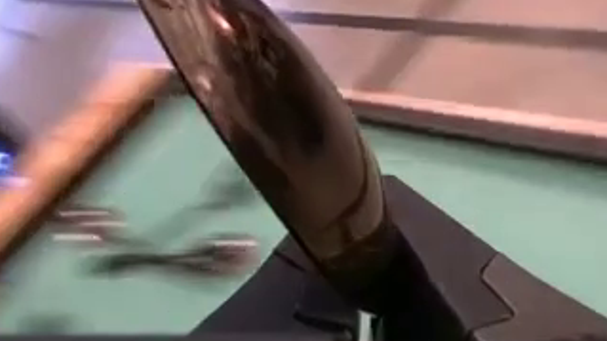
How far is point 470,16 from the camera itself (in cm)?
200.7

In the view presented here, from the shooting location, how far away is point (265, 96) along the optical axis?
2.59 inches

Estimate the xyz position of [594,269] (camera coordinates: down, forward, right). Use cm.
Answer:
(5.8, 36.7, 17.2)

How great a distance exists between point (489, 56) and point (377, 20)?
55.2 centimetres

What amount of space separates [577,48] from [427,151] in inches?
56.34

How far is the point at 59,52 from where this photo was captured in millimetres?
3152

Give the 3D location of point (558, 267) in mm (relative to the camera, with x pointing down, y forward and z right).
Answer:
(58, 378, 155)

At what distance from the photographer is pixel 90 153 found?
26.63 inches

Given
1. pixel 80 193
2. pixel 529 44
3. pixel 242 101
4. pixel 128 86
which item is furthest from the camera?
pixel 529 44

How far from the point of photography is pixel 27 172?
27.01 inches

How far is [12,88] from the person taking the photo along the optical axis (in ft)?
10.13

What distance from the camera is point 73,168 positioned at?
0.67 metres

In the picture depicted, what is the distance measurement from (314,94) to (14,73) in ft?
11.62

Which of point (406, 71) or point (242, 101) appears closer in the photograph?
point (242, 101)

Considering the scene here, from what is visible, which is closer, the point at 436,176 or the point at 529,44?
the point at 436,176

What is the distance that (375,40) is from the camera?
2.13 metres

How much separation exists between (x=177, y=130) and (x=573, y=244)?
0.42 metres

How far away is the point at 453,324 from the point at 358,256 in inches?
0.54

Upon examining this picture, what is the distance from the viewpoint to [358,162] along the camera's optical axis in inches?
2.85

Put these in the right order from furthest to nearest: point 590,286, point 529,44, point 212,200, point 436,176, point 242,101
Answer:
point 529,44 > point 212,200 > point 436,176 > point 590,286 > point 242,101

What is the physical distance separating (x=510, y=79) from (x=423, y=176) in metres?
1.37

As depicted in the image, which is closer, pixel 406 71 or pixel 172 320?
pixel 172 320

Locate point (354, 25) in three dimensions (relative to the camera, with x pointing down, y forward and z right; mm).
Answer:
(-546, 2287, 195)
